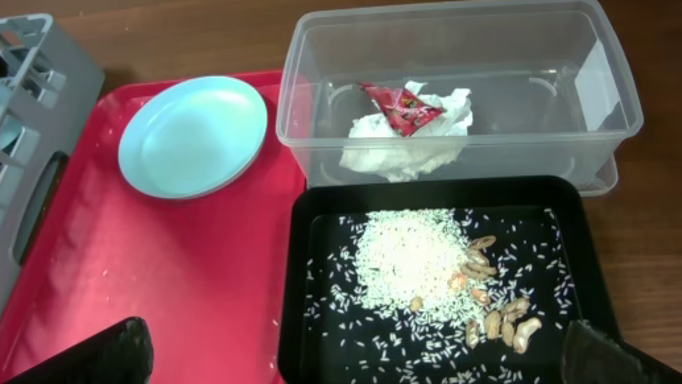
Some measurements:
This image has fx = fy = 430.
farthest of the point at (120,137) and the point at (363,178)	The point at (120,137)
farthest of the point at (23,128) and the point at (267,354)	The point at (23,128)
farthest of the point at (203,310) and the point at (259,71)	The point at (259,71)
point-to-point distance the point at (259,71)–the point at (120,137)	19.8 cm
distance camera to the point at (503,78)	50.6 cm
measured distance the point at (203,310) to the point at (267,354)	8.0 cm
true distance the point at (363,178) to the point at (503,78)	21.9 cm
